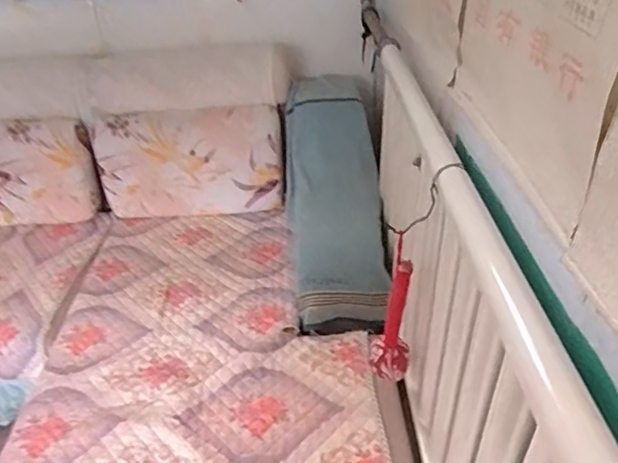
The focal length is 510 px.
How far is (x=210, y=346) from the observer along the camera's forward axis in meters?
1.17

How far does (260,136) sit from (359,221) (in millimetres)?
439

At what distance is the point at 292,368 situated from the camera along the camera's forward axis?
1112 mm

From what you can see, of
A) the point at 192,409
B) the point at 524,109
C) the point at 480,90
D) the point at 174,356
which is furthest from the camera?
the point at 174,356

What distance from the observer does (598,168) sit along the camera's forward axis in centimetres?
45.3

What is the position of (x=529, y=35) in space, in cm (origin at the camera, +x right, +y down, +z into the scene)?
(24.8, -22.2, 58.9)

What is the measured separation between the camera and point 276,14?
169.6 centimetres

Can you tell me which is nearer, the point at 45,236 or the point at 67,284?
the point at 67,284

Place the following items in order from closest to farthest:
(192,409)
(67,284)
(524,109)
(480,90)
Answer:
(524,109)
(480,90)
(192,409)
(67,284)

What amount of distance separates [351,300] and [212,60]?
0.96 meters

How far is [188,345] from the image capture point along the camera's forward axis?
3.860 ft

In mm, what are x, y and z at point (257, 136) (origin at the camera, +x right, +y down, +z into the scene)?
(-148, -275, 1466)

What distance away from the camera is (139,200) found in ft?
4.91

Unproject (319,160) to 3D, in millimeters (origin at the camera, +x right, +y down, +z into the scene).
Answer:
(26, -182, 1313)

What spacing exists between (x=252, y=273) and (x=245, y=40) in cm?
81.5

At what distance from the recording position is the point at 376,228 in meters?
1.22

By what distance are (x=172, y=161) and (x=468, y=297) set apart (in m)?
1.03

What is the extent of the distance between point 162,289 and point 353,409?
590 millimetres

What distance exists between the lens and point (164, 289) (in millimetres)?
1317

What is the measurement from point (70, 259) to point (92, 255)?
0.06m

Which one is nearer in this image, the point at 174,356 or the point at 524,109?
the point at 524,109

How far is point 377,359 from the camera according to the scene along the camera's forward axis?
37.36 inches

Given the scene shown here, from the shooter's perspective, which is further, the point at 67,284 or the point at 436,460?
the point at 67,284
